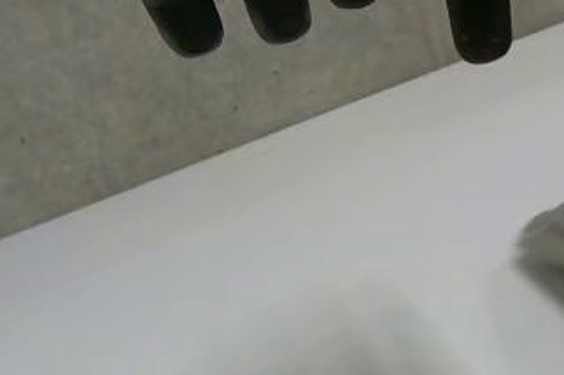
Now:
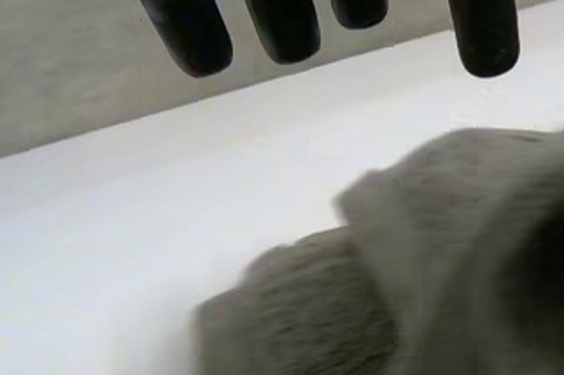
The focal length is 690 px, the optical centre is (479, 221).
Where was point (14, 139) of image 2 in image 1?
[250, 129]
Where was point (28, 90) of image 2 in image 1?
[260, 88]
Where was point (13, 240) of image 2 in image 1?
[296, 208]
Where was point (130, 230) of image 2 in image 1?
[388, 196]
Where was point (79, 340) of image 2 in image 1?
[390, 276]
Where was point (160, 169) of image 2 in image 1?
[386, 148]
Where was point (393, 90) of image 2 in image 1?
[560, 71]
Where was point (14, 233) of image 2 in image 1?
[294, 203]
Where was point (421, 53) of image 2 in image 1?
out of view
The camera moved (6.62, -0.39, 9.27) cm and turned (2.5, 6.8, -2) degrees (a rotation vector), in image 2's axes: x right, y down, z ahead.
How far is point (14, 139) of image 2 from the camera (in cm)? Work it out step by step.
Match in image 1: (250, 129)
Lens distortion: too large to triangulate
Estimated depth ≈ 50.4 cm
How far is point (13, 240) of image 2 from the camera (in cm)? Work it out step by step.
Match in image 1: (296, 208)
Lens distortion: too large to triangulate
Estimated depth ≈ 36.1 cm
